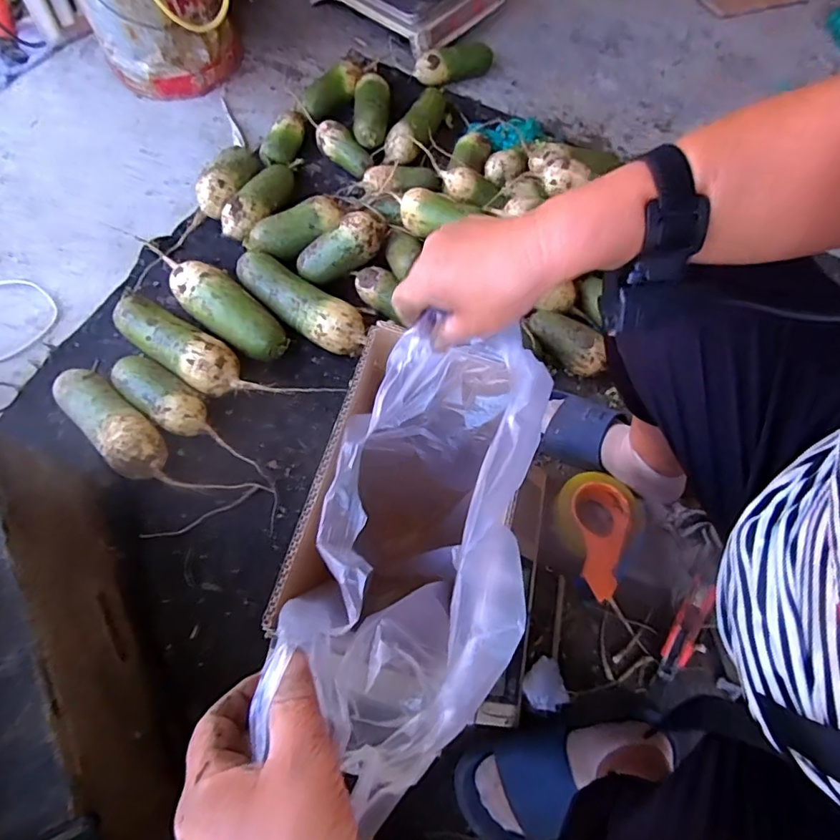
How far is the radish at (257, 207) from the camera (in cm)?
93.2
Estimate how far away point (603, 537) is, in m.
0.701
